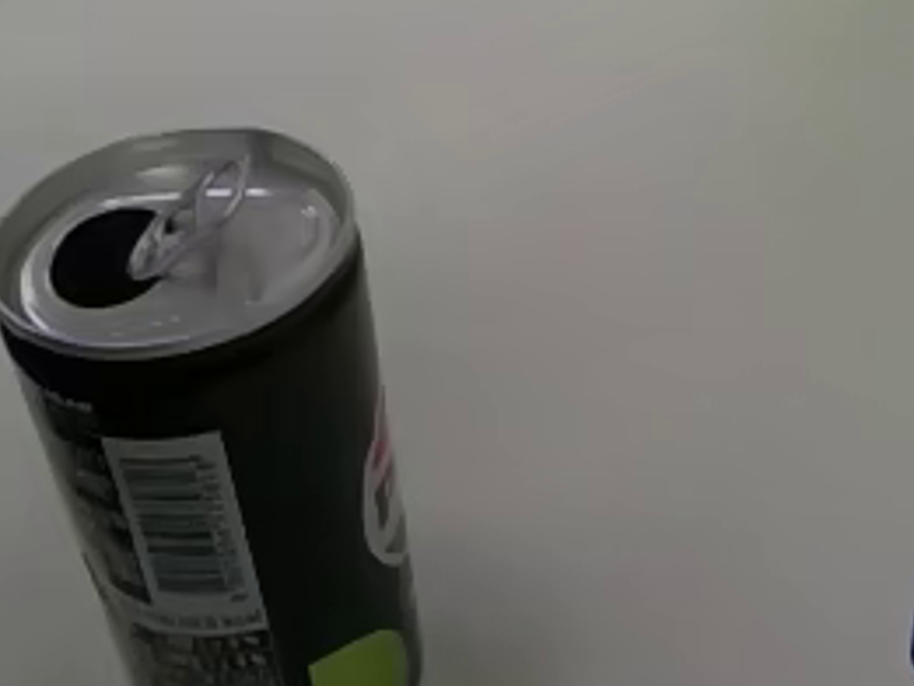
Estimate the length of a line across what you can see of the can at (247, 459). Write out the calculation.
Physical size ≈ 4.7 cm
Edges: (64, 496), (387, 432)
Size in pixels = √((387 − 64)² + (496 − 432)²) = 329 px
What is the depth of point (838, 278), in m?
0.33
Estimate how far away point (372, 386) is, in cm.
20.1
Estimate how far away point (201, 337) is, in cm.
17.4
